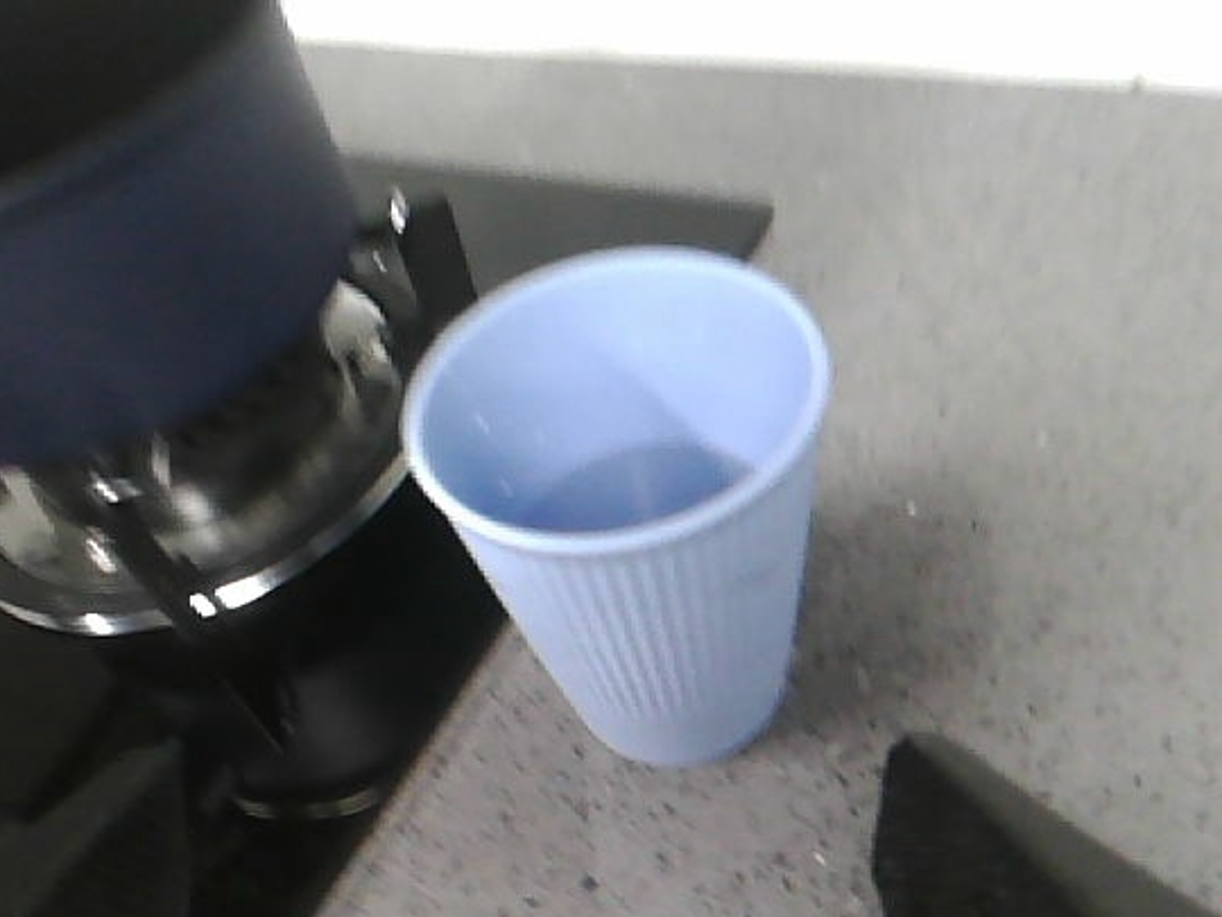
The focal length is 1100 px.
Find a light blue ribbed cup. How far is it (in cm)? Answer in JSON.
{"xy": [612, 424], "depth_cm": 26.1}
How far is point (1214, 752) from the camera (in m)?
0.25
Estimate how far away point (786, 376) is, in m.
0.22
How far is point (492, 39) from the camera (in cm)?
54.5
